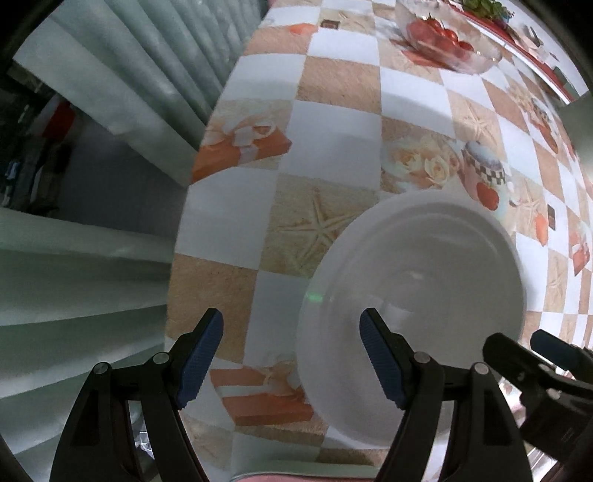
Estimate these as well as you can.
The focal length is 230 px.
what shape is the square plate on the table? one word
Round

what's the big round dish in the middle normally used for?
serving food

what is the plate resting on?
The plate is on a checked tablecloth.

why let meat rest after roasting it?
Resting lets the juices settle so the meat stays moist when it's cut.

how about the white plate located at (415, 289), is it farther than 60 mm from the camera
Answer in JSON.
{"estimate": true}

